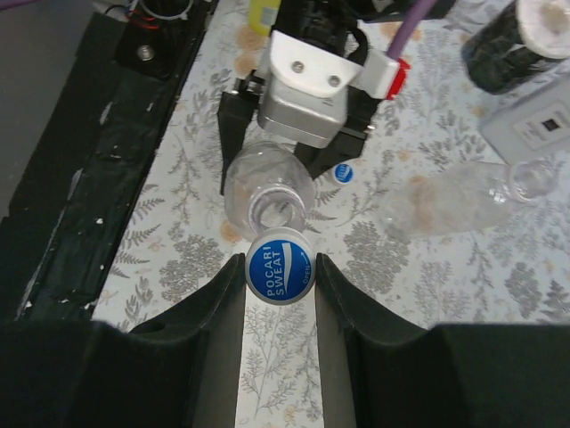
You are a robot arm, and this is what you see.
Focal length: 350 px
### From the camera, how far is the blue bottle cap near [280, 260]?
1) 0.076 m
2) 0.134 m
2) 0.134 m

